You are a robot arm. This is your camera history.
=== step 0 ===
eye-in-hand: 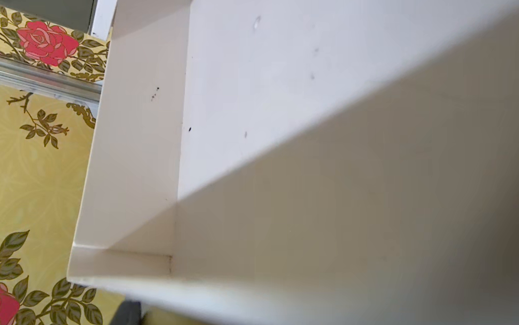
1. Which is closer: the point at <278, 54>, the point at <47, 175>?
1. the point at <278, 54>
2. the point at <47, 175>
1. the point at <278, 54>
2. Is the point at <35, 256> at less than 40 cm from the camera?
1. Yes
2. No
2. No
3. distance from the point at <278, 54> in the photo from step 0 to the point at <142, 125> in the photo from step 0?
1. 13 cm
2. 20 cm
1. 13 cm
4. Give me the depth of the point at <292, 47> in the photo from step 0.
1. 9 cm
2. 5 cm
1. 9 cm
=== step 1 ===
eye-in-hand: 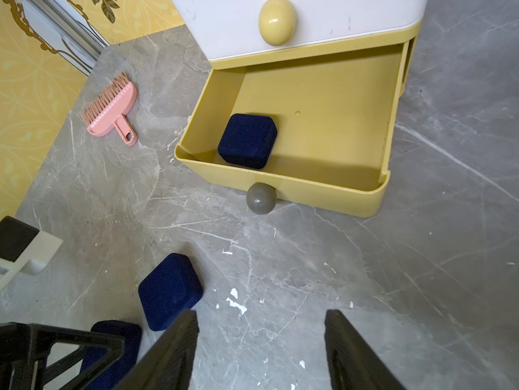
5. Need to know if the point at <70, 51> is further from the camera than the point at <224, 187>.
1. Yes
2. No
1. Yes
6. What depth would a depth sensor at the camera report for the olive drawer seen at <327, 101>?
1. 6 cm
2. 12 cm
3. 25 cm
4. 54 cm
3. 25 cm
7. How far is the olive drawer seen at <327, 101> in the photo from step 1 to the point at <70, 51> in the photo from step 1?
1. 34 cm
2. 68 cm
2. 68 cm
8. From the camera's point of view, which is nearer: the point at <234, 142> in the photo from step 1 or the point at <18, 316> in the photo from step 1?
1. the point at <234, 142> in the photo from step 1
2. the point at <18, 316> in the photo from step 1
1. the point at <234, 142> in the photo from step 1
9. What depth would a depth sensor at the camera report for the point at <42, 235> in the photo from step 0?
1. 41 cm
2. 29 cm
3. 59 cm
3. 59 cm
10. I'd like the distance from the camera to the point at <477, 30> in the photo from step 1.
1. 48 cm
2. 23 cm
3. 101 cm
2. 23 cm
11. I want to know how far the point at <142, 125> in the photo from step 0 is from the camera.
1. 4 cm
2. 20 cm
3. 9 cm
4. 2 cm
2. 20 cm
